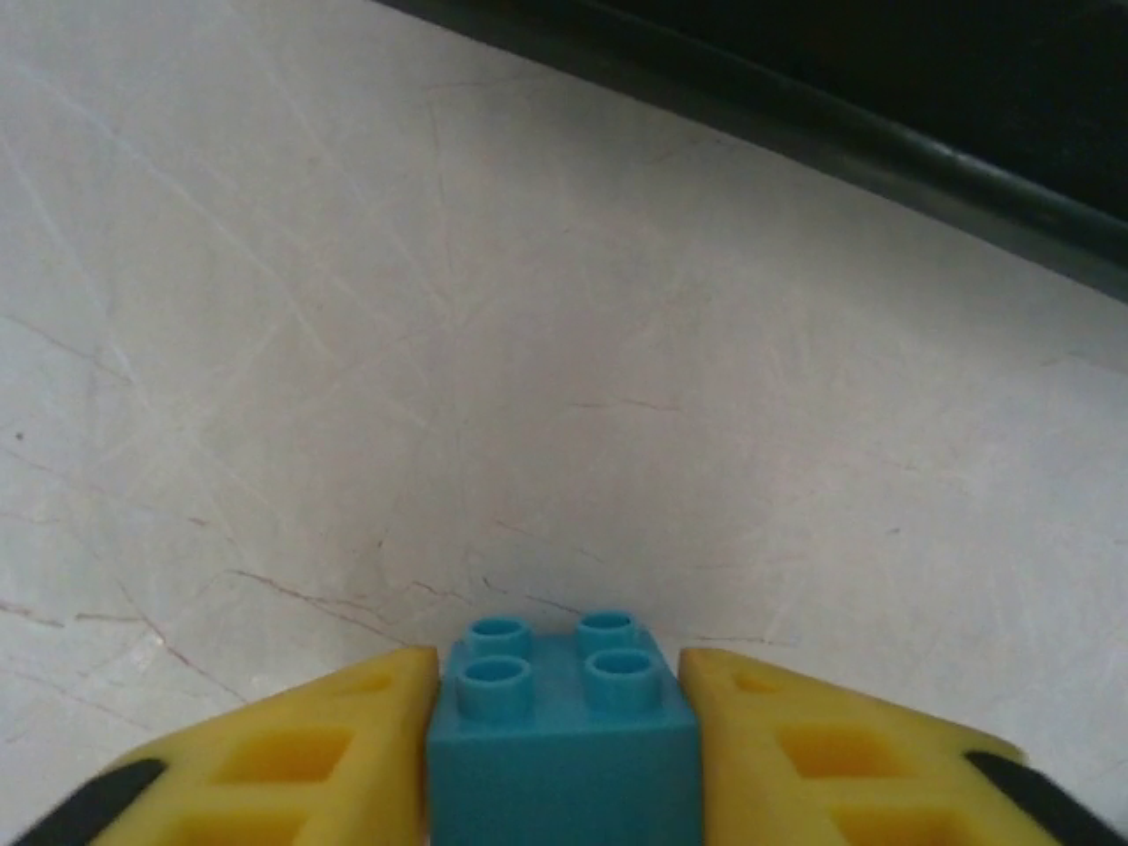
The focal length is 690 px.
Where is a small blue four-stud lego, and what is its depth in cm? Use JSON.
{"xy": [561, 697], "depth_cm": 8.5}
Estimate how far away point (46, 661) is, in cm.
10.4
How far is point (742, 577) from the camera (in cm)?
11.0
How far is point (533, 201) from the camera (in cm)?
10.4
